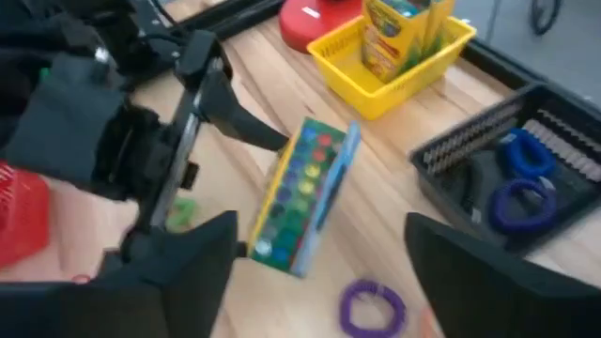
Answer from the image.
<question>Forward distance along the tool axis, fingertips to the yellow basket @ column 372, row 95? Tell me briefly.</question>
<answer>The yellow basket @ column 372, row 95: 21.1 centimetres.</answer>
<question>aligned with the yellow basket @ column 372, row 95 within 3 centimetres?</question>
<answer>No</answer>
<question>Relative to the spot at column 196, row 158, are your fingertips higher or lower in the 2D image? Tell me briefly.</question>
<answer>In the 2D image, the fingertips appear lower than the spot at column 196, row 158.</answer>
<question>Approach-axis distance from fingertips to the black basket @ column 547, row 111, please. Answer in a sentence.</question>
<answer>It's 19.2 centimetres.</answer>
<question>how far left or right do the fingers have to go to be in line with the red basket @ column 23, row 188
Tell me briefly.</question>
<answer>Estimate: 30.2 centimetres to the left.</answer>
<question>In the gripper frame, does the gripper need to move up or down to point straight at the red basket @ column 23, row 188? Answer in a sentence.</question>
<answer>You'd move down.</answer>
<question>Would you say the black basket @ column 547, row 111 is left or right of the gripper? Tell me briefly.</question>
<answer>Right, judging by the image.</answer>
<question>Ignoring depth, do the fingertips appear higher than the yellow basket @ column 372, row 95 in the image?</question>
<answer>No.</answer>
